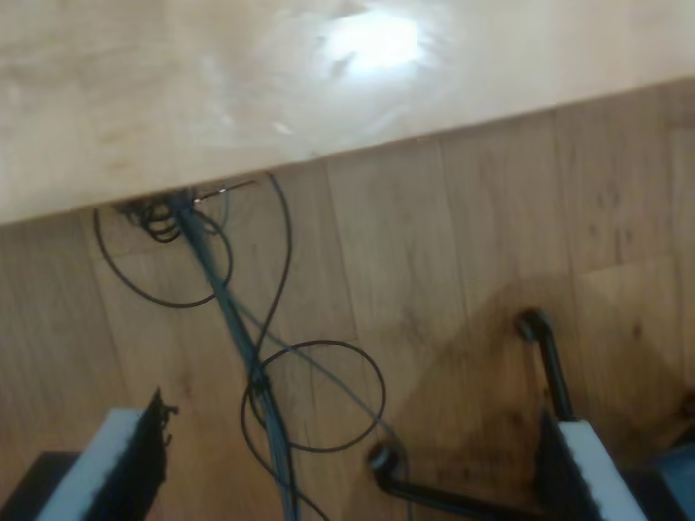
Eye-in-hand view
The z-distance from the camera to the point at x=471, y=157 is 42 in.
The camera is separated from the point at x=482, y=238 by 44 in.
The straight-line distance between the point at x=471, y=157 and the point at x=482, y=428 is 19 in.
